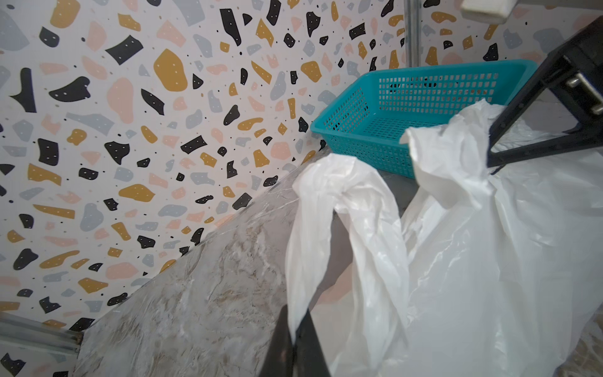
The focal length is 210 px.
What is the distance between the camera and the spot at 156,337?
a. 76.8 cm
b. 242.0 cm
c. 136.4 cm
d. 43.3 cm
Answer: d
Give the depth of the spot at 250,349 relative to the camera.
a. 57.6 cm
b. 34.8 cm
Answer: b
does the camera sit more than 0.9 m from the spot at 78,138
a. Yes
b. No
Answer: b
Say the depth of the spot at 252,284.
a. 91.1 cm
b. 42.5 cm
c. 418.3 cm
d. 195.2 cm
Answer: b
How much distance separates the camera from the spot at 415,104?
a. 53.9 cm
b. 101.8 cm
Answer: a
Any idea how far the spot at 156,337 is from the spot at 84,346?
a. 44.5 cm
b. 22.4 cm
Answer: b
